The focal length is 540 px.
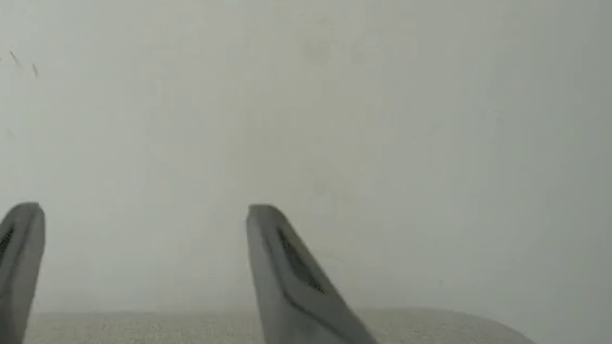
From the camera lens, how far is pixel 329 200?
0.563 meters

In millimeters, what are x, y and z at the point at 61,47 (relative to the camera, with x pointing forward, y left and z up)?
(452, 220, 115)

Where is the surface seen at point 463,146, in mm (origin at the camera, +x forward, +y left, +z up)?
(570, -142, 25)

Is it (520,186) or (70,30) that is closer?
(70,30)

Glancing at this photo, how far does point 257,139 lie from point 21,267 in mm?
446

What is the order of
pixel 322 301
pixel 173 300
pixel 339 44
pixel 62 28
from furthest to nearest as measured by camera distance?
pixel 173 300, pixel 339 44, pixel 62 28, pixel 322 301

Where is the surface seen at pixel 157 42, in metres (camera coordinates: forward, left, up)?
(0.472, 0.132, 0.118)

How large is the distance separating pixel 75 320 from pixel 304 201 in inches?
9.86

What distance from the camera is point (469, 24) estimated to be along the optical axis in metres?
0.529

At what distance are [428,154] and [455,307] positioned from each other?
180 millimetres

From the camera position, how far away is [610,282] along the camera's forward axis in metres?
0.662

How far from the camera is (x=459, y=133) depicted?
56.5 cm

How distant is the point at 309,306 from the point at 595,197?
59.9 cm

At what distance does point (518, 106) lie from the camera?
22.31 inches

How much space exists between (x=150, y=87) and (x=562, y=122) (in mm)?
389

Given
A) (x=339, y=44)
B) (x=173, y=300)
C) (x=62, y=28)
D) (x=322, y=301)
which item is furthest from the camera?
(x=173, y=300)

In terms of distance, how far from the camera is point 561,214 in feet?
2.032

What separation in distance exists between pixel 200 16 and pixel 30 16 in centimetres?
15.6

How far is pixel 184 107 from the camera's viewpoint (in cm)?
49.8

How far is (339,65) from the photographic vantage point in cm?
51.6

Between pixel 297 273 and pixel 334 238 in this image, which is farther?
pixel 334 238

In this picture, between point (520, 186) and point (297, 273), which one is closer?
point (297, 273)

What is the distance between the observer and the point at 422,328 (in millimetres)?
471
